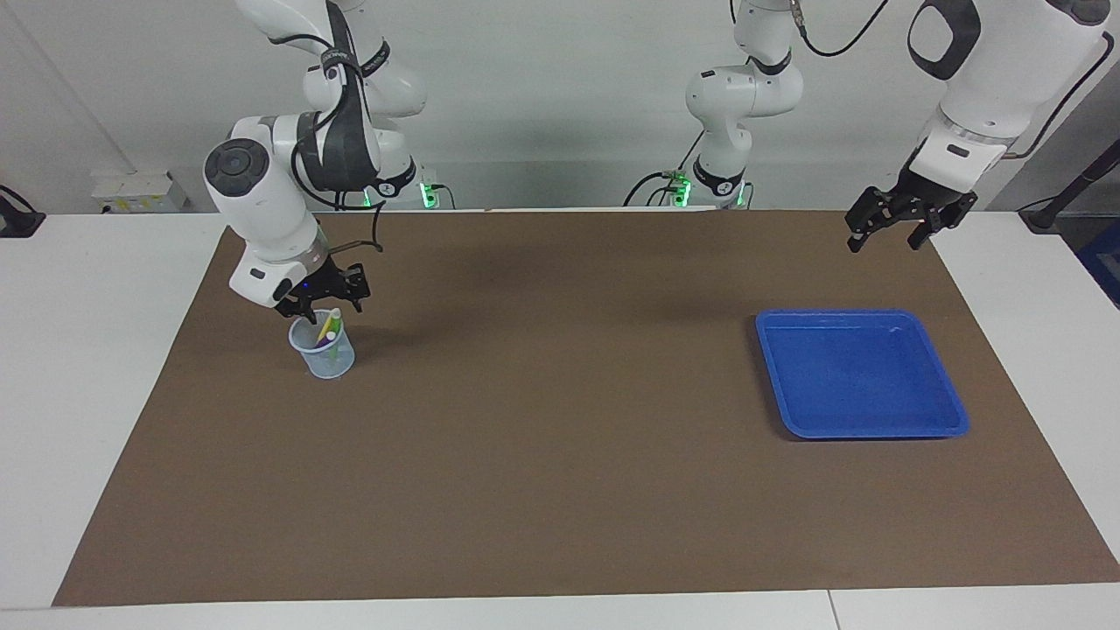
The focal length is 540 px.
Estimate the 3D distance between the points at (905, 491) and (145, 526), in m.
1.21
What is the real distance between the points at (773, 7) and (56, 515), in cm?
147.3
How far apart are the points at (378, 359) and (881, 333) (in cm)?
98.2
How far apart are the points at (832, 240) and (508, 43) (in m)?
1.04
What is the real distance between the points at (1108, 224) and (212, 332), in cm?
349.9
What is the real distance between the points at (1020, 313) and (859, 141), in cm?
99.2
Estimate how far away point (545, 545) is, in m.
0.83
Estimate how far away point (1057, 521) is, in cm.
86.3
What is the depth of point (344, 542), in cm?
82.5
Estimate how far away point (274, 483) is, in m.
0.88
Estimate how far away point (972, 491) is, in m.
0.89
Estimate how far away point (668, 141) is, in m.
1.85
